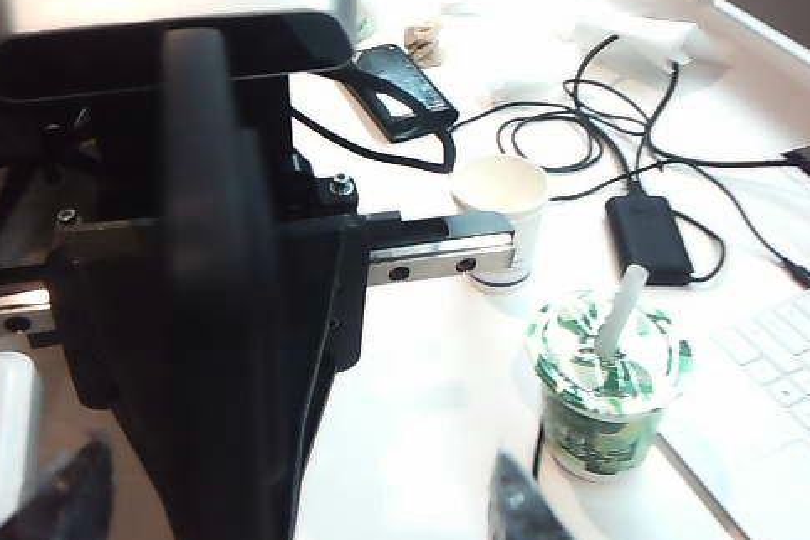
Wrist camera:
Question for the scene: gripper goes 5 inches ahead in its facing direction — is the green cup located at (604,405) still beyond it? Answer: yes
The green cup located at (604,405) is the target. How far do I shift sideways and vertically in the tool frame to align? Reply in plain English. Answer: To line the gripper up with the green cup located at (604,405) in its own frame, it should move 5.2 inches right and 9.8 inches down.
